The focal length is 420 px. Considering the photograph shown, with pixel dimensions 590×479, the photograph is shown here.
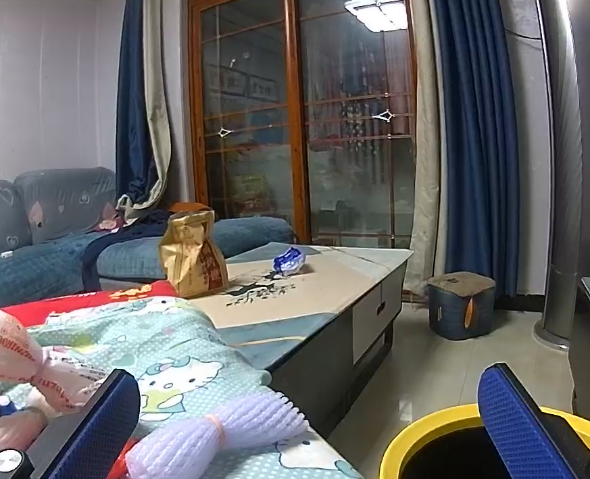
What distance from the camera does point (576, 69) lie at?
132.3cm

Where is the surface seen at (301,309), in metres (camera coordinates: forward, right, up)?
(1.071, 0.016, -0.180)

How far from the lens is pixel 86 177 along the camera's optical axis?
9.812ft

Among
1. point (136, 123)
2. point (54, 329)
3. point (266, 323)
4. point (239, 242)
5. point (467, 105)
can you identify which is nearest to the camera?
point (54, 329)

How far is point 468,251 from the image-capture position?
1971 millimetres

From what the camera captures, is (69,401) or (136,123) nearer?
(69,401)

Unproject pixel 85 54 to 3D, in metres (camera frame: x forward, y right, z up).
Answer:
(3.198, -1.911, 1.714)

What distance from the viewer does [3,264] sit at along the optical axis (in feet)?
6.09

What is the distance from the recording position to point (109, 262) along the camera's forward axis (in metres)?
2.06

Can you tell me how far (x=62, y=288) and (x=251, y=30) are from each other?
2.08 meters

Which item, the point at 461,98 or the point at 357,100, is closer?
the point at 461,98

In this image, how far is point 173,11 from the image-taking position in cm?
277.7

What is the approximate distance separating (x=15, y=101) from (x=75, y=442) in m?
3.56

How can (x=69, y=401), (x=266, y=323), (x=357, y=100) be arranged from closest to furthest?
(x=69, y=401), (x=266, y=323), (x=357, y=100)

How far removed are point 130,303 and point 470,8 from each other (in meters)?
2.03

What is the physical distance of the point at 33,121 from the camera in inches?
110.33

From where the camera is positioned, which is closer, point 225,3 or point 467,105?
point 467,105

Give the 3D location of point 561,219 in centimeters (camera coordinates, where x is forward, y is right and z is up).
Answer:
(151.6, 113.3, 10.1)

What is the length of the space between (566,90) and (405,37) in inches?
45.40

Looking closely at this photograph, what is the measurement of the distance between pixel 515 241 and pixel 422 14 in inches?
49.34

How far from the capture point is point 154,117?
2761 mm

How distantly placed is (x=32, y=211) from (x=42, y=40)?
155.3cm

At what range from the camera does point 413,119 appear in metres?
2.35
